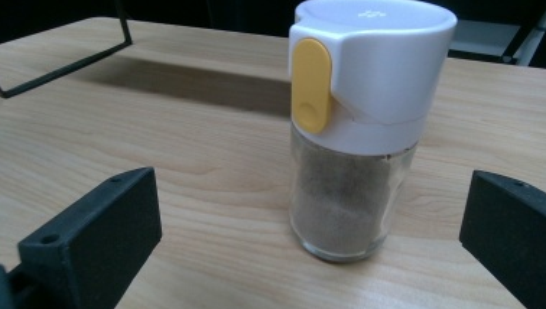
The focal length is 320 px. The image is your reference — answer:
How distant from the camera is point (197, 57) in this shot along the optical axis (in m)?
0.302

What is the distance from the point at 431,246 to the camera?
14.0 centimetres

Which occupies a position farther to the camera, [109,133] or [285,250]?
[109,133]

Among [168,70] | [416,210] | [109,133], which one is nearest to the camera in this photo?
[416,210]

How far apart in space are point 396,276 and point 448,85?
0.185 m

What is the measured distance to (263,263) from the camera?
13.6cm

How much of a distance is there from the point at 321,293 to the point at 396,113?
0.256 ft

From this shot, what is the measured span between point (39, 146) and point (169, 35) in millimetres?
196

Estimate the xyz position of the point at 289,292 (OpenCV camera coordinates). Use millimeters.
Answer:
(7, 56, 126)

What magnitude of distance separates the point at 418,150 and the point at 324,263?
3.96 inches

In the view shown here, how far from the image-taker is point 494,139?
0.198m

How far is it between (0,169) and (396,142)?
21.5 centimetres

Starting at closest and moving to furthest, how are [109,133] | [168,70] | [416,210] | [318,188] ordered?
1. [318,188]
2. [416,210]
3. [109,133]
4. [168,70]

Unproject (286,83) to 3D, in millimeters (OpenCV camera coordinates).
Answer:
(12, -59, 261)

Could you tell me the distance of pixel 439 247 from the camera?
139mm

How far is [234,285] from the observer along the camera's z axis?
12.8 cm

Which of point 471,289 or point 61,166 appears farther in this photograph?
point 61,166

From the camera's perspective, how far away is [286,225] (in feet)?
0.496

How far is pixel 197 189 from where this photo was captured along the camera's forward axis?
6.68 inches

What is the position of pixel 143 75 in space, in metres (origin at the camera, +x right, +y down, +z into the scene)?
(-0.111, -0.068, 0.273)

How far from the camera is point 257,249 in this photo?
0.465 ft

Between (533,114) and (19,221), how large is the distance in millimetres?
321

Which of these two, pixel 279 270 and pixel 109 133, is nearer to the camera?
pixel 279 270
